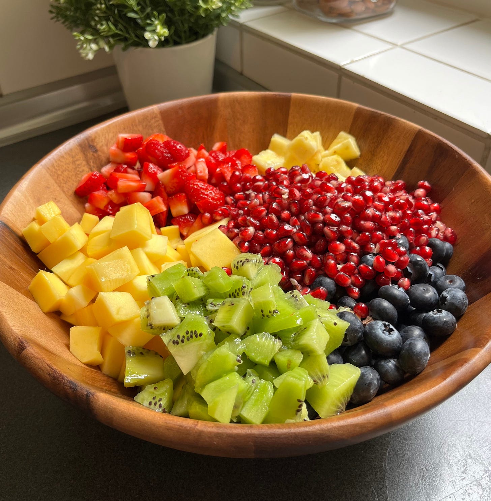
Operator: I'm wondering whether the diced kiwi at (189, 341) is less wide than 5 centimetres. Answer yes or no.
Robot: Yes.
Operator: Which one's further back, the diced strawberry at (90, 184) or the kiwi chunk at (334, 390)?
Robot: The diced strawberry.
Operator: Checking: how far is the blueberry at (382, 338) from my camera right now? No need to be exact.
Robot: Around 29 centimetres.
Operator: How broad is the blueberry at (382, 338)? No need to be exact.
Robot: Around 2 centimetres.
